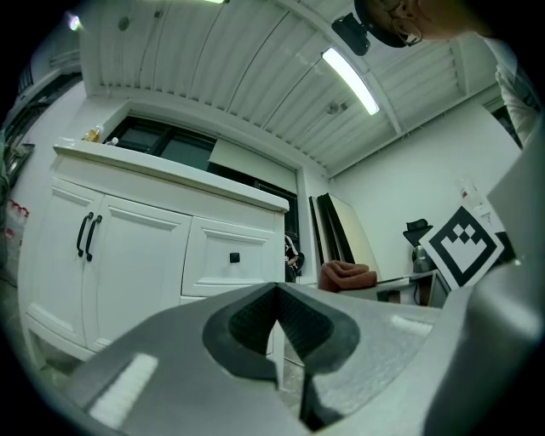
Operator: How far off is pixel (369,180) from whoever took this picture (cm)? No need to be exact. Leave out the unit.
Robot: 222
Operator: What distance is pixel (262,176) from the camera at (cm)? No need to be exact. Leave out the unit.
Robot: 213
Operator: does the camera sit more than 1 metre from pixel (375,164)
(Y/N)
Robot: Y
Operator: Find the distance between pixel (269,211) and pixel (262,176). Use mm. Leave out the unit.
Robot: 1766
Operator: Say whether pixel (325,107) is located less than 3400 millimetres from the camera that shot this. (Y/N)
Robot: Y
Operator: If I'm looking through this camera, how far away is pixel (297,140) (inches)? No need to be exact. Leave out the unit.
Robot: 90
